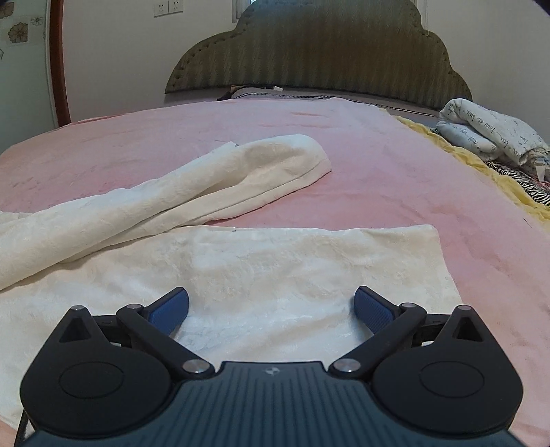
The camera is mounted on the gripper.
depth reading for the cream pants @ (267, 268) = 17 cm
farther one between the point at (406, 166) and the point at (491, 271) = The point at (406, 166)
the pink bedspread @ (395, 165) distance from lens = 32 cm
range delta the point at (197, 48) minus the point at (388, 208) = 90 cm
more distant: the point at (334, 263) or the point at (491, 199) = The point at (491, 199)
the point at (461, 260) depth from viewpoint = 17 cm
spatial distance the point at (491, 271) to the pink bedspread @ (395, 165) = 20 cm
